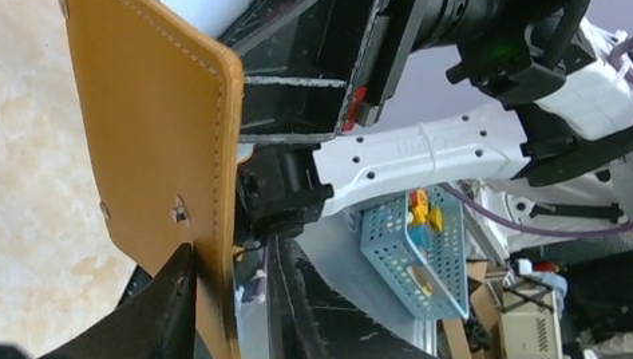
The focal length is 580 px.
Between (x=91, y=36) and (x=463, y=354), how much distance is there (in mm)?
3194

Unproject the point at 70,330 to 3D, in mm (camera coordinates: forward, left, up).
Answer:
(426, 191, -117)

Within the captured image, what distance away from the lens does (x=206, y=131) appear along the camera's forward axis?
0.113m

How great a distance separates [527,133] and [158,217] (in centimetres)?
46.3

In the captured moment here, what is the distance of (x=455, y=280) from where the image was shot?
101.5 centimetres

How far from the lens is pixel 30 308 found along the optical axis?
1.320 ft

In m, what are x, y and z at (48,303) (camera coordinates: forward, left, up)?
(0.419, 0.205, -0.095)

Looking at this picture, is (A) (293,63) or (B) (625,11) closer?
(A) (293,63)

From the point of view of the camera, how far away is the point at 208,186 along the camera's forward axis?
0.121m

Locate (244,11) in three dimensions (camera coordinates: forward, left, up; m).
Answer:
(0.197, 0.025, 0.058)

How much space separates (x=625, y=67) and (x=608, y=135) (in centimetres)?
8.3

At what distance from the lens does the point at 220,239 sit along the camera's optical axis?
4.79 inches

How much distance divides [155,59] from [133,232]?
74 mm

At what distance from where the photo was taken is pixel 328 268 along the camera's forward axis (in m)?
0.807

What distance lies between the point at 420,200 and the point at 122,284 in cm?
73.2

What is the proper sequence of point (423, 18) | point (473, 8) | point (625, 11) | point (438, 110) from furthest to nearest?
point (438, 110)
point (625, 11)
point (473, 8)
point (423, 18)

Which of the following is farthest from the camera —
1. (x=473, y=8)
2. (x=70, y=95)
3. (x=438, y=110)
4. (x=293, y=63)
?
(x=438, y=110)

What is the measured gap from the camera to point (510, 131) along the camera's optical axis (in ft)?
1.802

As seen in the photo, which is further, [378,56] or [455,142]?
[455,142]

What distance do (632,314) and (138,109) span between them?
4.629 meters

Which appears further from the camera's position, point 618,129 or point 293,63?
point 618,129

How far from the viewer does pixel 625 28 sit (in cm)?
74.4

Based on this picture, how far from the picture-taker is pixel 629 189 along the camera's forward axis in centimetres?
102.0
